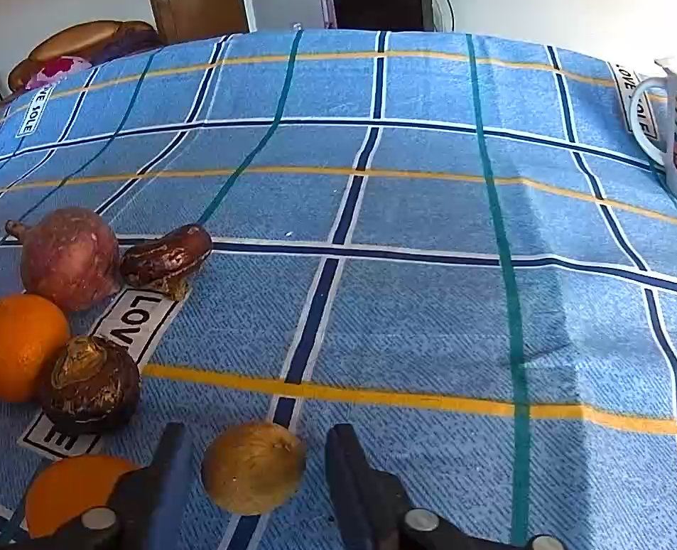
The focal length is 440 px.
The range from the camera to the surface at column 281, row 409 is 13.8 centimetres.
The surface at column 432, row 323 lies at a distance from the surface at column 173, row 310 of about 10.8 centimetres.
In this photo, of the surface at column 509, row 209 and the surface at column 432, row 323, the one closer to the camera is the surface at column 432, row 323.
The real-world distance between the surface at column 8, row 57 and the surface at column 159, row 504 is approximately 458.5 centimetres.
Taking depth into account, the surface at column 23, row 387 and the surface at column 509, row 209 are 24.2 centimetres apart.
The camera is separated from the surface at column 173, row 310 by 17.9 centimetres.
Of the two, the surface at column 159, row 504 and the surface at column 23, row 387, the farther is the surface at column 23, row 387.
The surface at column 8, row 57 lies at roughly 284.7 centimetres from the camera.
